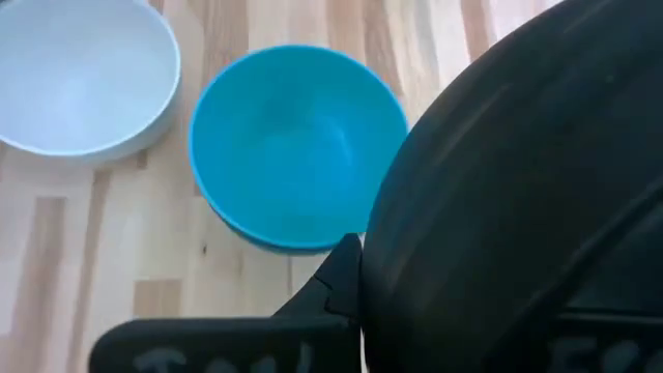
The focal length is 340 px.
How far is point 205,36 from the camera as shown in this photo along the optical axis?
14.06 inches

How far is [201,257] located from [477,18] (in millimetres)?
429

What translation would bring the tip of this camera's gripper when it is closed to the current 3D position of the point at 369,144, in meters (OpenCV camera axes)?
(0.020, -0.055, 0.174)

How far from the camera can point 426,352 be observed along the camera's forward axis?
0.057 m

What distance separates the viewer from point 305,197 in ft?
0.944

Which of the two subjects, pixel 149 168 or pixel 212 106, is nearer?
pixel 212 106

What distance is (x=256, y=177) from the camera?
282 millimetres

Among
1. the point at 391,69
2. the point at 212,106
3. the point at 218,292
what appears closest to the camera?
the point at 212,106

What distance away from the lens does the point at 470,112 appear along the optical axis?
62mm

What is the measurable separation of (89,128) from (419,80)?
0.340 metres

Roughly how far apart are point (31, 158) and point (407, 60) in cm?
38.7

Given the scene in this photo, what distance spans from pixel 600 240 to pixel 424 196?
0.027 meters

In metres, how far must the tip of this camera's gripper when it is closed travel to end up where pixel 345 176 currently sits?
0.186

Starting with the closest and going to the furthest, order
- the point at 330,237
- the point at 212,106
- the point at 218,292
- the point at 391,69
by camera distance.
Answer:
the point at 212,106 → the point at 330,237 → the point at 218,292 → the point at 391,69

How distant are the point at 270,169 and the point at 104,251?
159mm

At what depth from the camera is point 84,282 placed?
277mm

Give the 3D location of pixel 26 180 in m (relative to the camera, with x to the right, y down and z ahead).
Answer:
(-0.266, -0.006, 0.291)

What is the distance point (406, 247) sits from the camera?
0.064 metres

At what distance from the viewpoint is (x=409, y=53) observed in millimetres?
395

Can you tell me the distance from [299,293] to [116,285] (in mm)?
282

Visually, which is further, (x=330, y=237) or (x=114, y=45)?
(x=114, y=45)

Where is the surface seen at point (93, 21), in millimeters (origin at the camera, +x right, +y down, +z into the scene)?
(-207, -144, 289)

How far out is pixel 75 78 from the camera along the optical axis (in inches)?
12.24

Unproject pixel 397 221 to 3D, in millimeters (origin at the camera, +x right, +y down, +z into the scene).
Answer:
(13, 7, 69)

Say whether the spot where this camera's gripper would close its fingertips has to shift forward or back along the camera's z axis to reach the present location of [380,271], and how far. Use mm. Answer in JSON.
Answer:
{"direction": "back", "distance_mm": 39}

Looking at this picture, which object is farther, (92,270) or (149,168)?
(149,168)

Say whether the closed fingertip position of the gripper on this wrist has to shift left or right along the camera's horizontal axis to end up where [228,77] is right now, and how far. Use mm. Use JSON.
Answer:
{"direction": "left", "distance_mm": 86}
